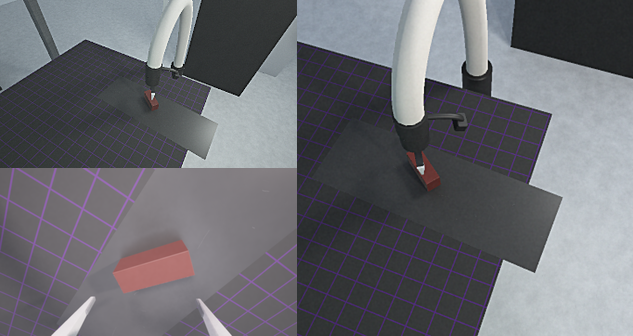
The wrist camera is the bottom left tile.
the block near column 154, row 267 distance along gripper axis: 1.7 inches
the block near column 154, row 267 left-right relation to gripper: Right
